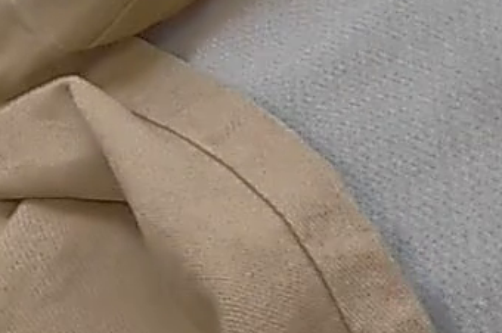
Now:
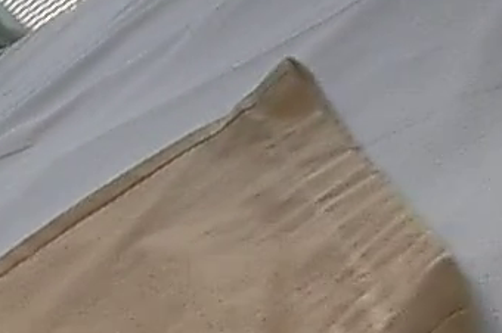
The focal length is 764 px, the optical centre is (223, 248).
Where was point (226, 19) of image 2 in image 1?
out of view
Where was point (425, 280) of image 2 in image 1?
out of view
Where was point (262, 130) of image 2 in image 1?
out of view
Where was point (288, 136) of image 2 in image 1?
out of view
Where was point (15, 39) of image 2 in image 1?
out of view
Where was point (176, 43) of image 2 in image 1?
out of view
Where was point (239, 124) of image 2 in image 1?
out of view
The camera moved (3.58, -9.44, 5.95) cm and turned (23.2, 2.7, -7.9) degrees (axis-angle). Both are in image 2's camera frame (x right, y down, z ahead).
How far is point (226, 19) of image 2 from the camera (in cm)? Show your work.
Match in image 1: out of view, so can't triangulate
Depth ≈ 53.7 cm
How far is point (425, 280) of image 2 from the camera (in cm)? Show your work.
Match in image 1: out of view, so can't triangulate
Depth ≈ 15.0 cm
